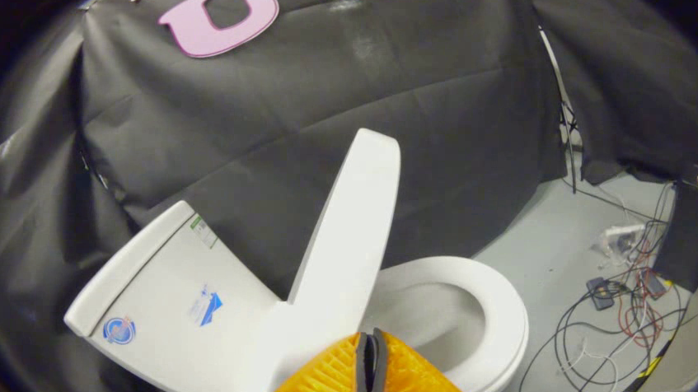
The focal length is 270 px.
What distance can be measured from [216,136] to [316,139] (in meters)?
0.252

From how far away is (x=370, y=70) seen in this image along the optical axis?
0.604 meters

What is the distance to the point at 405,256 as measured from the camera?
31.25 inches

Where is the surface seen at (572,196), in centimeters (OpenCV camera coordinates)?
(101.6, -4.1, 93.4)

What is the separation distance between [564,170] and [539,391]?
3.565 feet

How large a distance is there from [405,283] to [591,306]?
0.604 meters

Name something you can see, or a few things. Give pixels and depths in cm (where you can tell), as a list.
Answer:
- raised toilet lid (349, 228)
- tank (168, 311): 28.7 cm
- seat (498, 319): 27.2 cm

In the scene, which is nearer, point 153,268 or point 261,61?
point 153,268

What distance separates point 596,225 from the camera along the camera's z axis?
71.3 cm

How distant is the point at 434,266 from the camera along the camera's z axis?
0.409 meters

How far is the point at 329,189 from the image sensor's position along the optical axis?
686 mm

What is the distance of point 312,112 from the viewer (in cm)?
61.9

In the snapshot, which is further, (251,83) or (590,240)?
(590,240)

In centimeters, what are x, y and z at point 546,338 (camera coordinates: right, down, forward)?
(50.8, 40.3, 46.0)

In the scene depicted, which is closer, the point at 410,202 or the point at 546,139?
the point at 410,202

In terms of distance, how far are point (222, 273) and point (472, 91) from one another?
80.0cm

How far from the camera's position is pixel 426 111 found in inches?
26.03

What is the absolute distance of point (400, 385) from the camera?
0.075 metres
